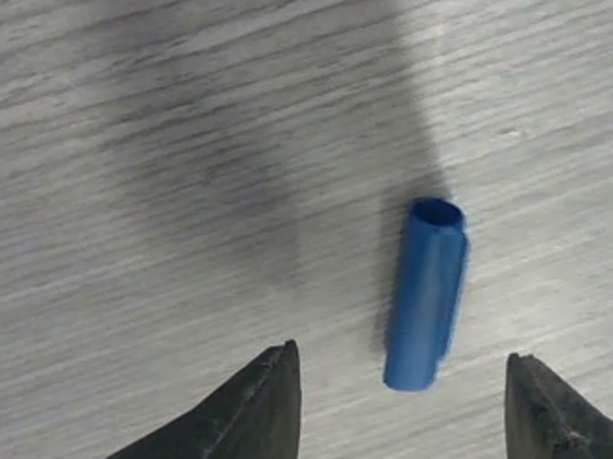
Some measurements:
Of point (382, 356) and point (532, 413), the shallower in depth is point (532, 413).
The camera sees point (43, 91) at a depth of 0.14 meters.
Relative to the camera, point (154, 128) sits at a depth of 0.14 meters.
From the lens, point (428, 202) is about 0.15 meters away.
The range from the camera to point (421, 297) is 0.16 meters.
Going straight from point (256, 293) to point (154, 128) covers 0.04 meters.
